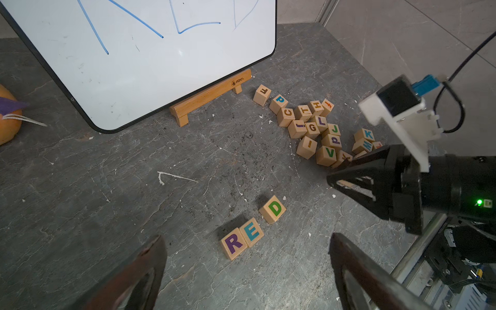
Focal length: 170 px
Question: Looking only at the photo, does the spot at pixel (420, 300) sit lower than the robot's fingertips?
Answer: yes

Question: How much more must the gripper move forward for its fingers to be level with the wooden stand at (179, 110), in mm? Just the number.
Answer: 233

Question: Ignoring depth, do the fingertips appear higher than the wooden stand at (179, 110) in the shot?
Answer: no

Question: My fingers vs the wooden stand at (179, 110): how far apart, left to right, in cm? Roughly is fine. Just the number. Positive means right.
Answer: -12

